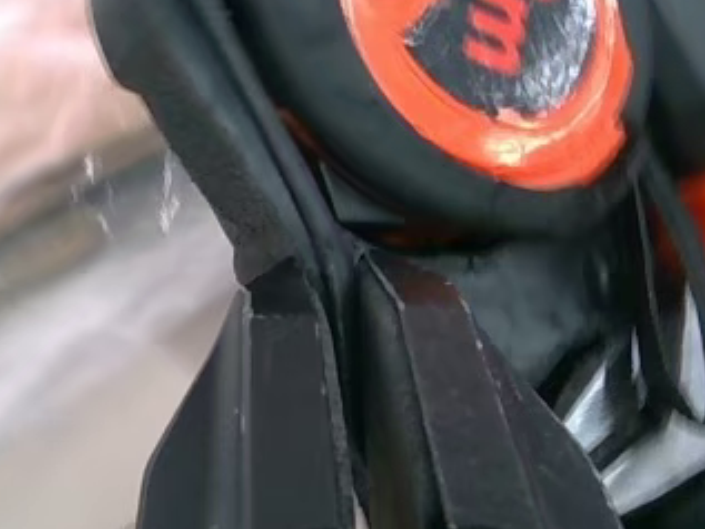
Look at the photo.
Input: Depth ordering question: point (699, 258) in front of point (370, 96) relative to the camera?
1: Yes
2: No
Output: 2
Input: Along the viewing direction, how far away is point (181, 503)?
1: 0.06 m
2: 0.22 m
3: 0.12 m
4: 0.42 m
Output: 1
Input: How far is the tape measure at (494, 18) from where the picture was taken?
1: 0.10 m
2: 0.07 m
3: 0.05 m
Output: 1
